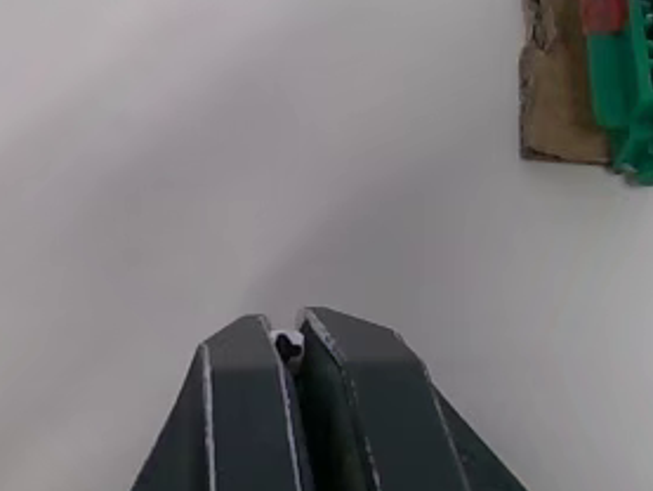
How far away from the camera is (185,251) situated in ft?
0.415

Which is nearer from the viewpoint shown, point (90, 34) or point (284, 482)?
point (284, 482)

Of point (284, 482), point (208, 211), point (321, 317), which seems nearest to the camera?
point (284, 482)

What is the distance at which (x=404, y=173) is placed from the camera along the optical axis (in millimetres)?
136

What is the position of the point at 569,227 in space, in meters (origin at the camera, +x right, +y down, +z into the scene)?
(0.033, -0.002, 0.133)

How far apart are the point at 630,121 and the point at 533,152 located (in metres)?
0.013

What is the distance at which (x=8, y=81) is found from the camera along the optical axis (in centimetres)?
13.8

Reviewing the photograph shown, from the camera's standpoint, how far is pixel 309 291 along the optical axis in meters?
0.125

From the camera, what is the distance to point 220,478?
6.7 centimetres

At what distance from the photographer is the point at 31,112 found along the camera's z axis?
0.445 feet

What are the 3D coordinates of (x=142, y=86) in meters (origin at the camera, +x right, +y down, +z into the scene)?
(-0.028, -0.024, 0.139)

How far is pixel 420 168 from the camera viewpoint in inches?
5.37

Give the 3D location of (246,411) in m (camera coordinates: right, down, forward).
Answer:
(-0.007, 0.013, 0.074)

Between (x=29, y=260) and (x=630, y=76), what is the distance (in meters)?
0.086

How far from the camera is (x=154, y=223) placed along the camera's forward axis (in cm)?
12.8

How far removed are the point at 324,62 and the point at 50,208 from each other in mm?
47

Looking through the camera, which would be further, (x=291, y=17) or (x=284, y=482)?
(x=291, y=17)

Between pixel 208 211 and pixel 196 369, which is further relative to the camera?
pixel 208 211

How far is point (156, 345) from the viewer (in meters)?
0.119

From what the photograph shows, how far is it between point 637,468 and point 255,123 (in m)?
0.069

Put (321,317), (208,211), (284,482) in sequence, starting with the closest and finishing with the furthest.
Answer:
(284,482) → (321,317) → (208,211)

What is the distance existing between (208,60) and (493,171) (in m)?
0.045
